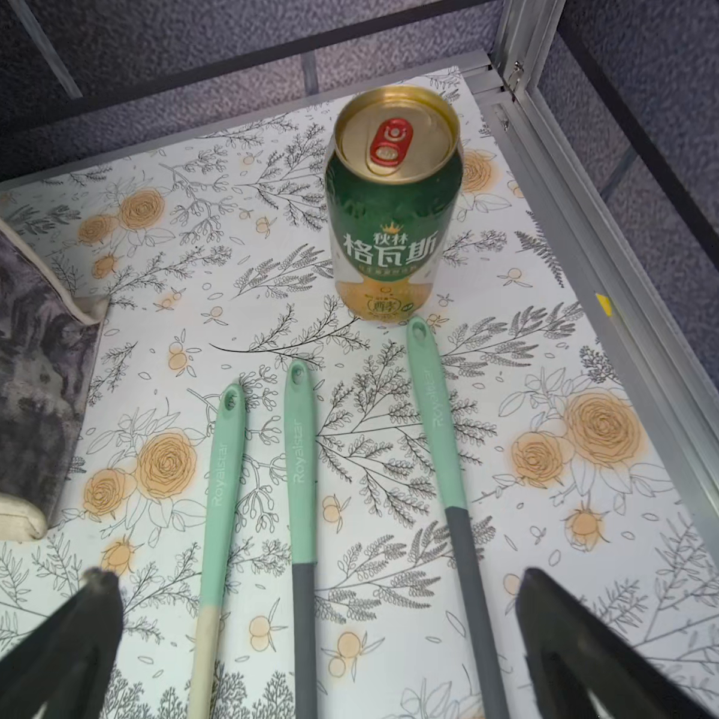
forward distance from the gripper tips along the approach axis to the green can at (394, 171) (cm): 12.7
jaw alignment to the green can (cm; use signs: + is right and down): (3.3, -7.9)
